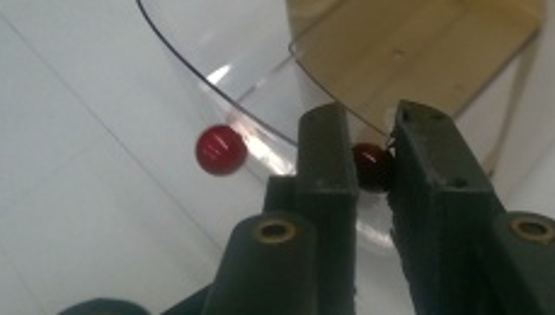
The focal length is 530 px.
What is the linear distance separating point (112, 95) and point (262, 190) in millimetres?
142

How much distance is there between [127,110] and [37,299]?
0.132 metres

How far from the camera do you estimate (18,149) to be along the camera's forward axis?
1.235 feet

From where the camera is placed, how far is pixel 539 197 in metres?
0.287

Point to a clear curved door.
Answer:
(212, 59)

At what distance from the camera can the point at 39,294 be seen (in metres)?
0.316

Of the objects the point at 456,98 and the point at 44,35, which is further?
the point at 44,35

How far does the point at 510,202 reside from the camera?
0.289 metres

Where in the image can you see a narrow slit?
(372, 132)

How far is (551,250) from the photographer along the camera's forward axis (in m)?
0.063

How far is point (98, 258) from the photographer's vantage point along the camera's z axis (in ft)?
1.053

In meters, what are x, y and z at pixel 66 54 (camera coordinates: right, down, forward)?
(-0.162, -0.081, 0.418)

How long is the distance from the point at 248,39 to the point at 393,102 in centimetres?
11.5

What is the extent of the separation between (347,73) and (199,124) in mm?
105

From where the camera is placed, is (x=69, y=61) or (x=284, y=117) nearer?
(x=284, y=117)

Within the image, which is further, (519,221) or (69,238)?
(69,238)

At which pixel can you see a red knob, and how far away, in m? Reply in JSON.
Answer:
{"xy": [219, 149], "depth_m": 0.172}

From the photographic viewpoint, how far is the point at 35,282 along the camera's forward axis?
32.1 centimetres

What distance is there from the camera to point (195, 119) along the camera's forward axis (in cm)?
36.1

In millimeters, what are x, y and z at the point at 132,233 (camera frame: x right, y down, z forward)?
(-85, 44, 325)
